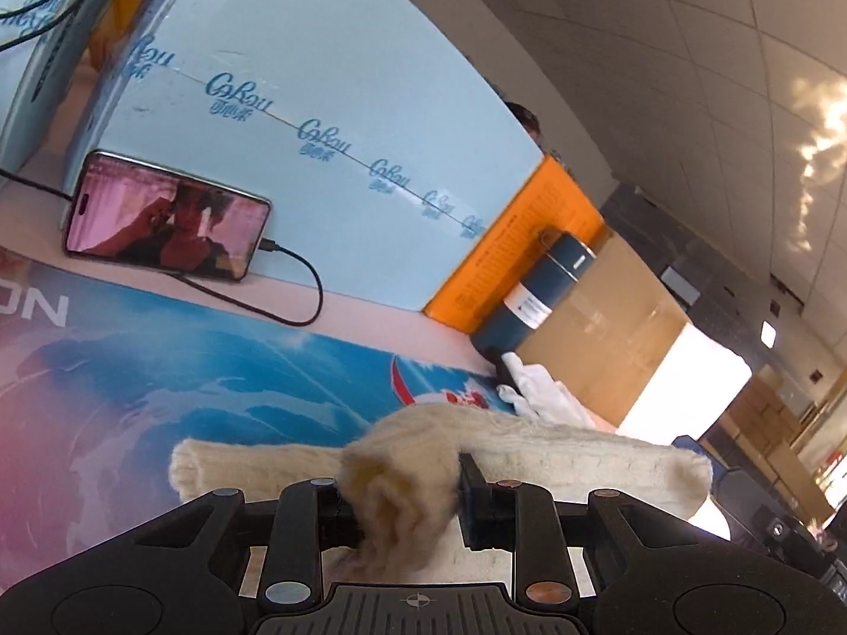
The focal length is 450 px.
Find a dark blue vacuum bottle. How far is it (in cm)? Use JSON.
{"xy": [529, 303], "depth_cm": 62.2}
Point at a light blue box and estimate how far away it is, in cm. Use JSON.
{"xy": [277, 72], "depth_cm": 25.7}
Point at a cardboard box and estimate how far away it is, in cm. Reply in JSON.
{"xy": [604, 341], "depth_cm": 76.4}
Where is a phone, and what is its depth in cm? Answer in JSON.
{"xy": [138, 214], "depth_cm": 25.3}
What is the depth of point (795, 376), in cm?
405.0
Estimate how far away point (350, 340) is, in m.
0.414
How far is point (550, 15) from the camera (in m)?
2.836
